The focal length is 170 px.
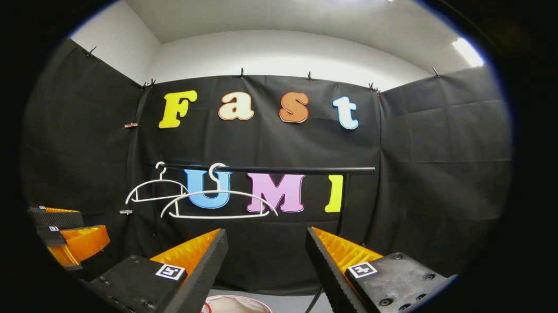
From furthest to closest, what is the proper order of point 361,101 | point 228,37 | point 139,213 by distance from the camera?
point 228,37 > point 361,101 > point 139,213

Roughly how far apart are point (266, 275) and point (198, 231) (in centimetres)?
59.0

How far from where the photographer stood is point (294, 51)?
144.5 centimetres

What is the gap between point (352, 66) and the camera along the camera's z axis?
1524mm

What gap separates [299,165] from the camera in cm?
101.9

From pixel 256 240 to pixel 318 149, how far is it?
0.757 metres

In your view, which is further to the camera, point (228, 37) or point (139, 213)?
point (228, 37)

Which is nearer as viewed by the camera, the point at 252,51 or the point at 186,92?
the point at 186,92

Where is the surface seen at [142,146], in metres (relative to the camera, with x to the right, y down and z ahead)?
(-0.953, -0.088, 0.882)

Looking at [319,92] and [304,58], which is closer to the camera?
[319,92]

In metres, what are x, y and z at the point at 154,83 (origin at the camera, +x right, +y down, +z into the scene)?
(-1.047, -0.725, 0.990)

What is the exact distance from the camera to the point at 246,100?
1.051 metres

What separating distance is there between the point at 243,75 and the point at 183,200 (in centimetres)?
108.4

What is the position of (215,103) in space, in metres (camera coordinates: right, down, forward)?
(-0.425, -0.417, 1.021)

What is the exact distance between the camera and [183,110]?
3.205 ft

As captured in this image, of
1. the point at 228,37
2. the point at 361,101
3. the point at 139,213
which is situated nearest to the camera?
the point at 139,213

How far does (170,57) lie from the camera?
3.675 ft

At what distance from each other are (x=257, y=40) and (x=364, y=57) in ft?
4.509

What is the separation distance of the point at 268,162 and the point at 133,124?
1.039 metres

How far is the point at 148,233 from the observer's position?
813 millimetres

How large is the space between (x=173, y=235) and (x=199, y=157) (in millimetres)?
678

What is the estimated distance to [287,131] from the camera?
1.052 meters

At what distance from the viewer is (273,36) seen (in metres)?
1.454
